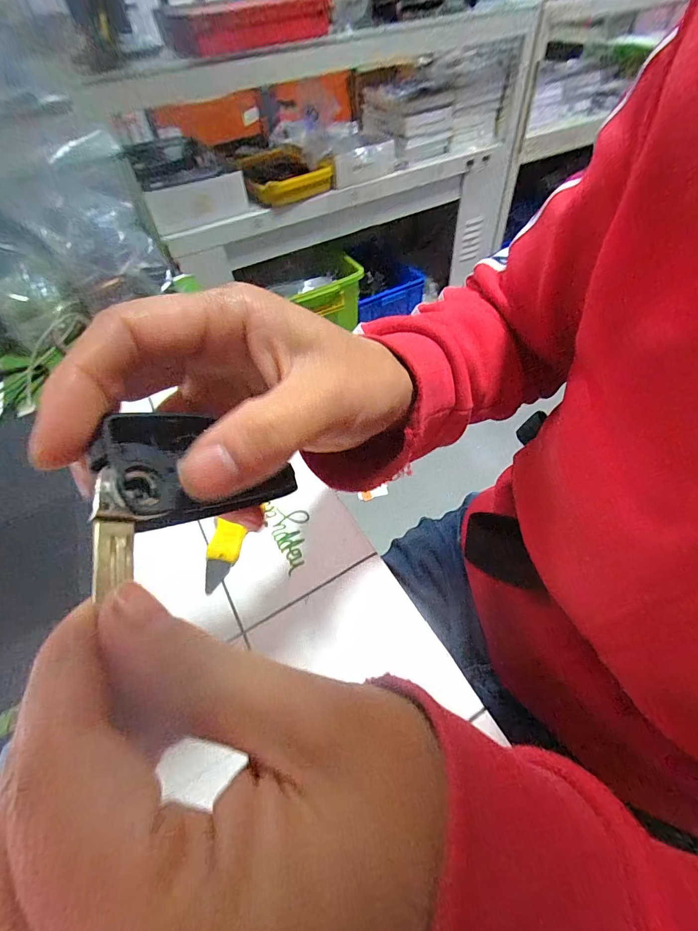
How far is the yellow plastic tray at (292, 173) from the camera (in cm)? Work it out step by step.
Edges: (244, 185), (334, 163)
Physical size ≈ 26.4 cm
Size in the image = √((334 − 244)² + (185 − 163)²) = 93 px
Focal length ≈ 400 px
Depth = focal length × physical size ÷ size in the image = 400 × 26.4 ÷ 93 = 113.5 cm
